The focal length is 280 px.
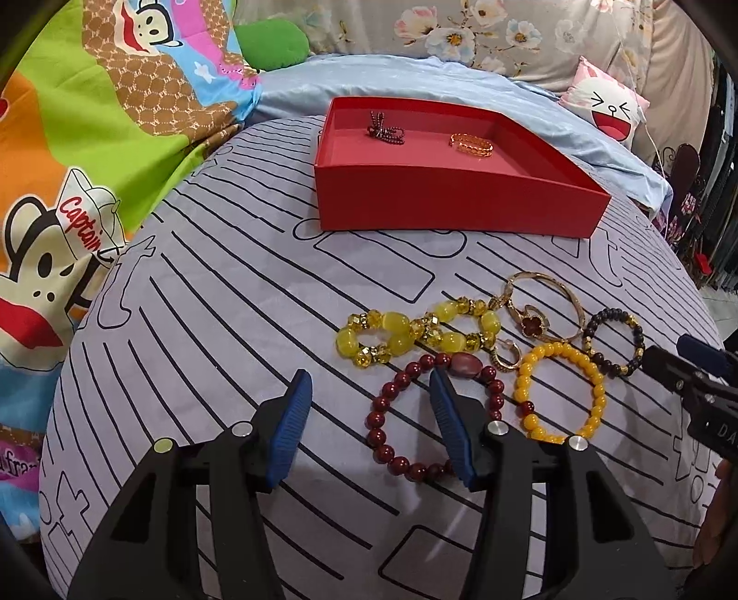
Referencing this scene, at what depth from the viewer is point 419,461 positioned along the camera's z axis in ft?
0.340

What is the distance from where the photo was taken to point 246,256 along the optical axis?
175 mm

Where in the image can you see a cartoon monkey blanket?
[69, 162]

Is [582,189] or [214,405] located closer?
[214,405]

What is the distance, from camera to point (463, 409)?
8.7 centimetres

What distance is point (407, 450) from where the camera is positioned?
107 mm

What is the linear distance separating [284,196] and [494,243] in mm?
172

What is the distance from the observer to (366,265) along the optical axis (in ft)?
0.564

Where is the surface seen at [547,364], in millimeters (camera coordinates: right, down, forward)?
(99, 36, 132)

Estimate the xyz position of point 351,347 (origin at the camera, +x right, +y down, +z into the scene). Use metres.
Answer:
(-0.008, 0.023, 0.133)

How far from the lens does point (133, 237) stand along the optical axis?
0.623 feet

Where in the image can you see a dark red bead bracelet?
(392, 397)

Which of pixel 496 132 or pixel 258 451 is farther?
pixel 496 132

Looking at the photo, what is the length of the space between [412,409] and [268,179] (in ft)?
0.771

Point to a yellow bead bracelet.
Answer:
(561, 393)

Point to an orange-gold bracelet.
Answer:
(472, 144)

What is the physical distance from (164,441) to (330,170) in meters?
0.153

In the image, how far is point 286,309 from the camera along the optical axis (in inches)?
5.91

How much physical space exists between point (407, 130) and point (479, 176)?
239 millimetres

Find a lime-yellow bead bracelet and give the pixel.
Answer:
[415,333]

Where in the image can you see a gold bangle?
[549, 300]

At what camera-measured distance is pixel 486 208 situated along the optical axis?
178 mm
